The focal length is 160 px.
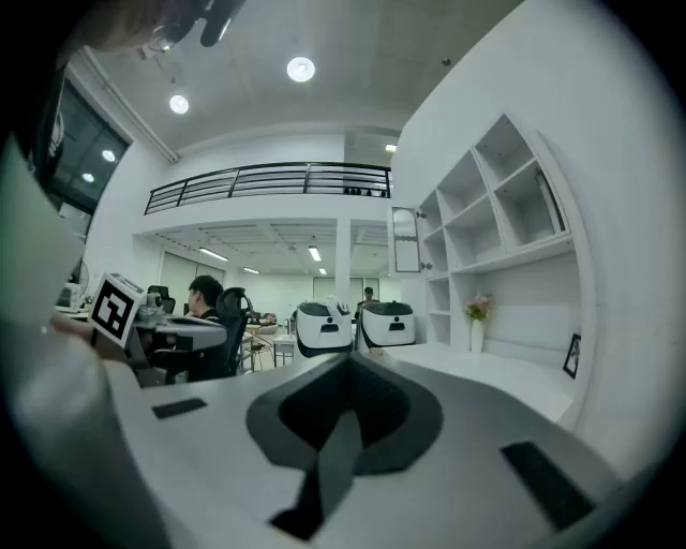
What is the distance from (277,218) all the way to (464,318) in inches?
106.81

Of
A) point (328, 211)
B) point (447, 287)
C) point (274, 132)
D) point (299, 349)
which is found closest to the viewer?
point (447, 287)

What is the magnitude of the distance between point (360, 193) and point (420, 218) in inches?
75.34

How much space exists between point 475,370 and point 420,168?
6.699ft

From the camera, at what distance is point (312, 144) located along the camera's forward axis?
3.16m

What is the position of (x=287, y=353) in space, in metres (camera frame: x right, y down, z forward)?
(-0.955, 1.286, 2.325)

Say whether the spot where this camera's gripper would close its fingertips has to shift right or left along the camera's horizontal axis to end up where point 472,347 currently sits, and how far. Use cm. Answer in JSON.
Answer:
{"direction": "right", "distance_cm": 78.8}

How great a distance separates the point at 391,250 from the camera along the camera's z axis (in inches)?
47.73

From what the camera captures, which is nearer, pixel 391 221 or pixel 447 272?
pixel 447 272

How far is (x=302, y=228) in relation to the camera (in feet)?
10.91

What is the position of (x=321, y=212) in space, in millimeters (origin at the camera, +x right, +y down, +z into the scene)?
(-426, -948, 2457)

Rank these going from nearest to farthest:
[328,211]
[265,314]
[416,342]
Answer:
[416,342]
[328,211]
[265,314]

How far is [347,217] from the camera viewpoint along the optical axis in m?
2.47

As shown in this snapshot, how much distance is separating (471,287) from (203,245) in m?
5.97

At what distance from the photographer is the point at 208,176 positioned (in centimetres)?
274.1

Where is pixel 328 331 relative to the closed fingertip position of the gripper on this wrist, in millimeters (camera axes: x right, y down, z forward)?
(-171, 496, 1328)

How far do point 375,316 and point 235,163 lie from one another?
449.2 centimetres

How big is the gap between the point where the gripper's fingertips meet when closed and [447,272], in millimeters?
1052

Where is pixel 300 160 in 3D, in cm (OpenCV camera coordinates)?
(-104.1, -247.8, 307.2)

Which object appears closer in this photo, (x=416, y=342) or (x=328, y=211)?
(x=416, y=342)

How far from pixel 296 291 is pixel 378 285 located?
140.18 inches

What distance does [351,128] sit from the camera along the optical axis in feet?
10.11

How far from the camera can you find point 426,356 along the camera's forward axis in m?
0.85

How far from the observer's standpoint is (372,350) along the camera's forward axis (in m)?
1.27

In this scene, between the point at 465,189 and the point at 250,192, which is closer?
the point at 465,189

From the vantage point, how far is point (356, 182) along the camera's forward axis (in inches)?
112.70

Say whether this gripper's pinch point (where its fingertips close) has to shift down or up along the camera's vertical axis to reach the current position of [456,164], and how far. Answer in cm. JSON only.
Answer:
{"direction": "up", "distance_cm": 72.1}
